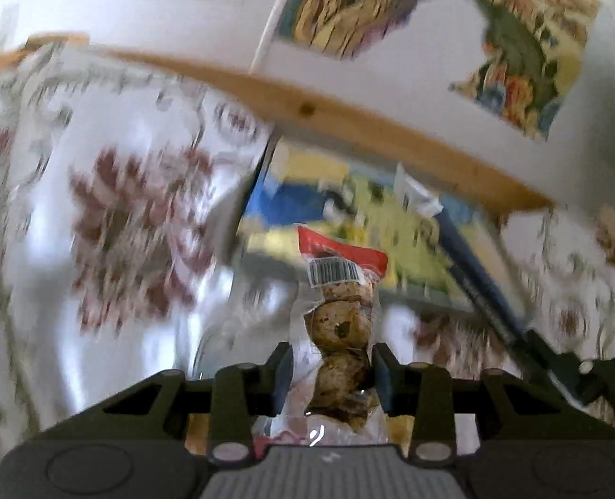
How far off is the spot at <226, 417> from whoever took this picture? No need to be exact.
Approx. 7 centimeters
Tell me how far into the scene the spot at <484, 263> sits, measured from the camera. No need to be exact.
Approx. 46 centimeters
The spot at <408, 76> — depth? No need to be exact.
Approx. 49 centimeters
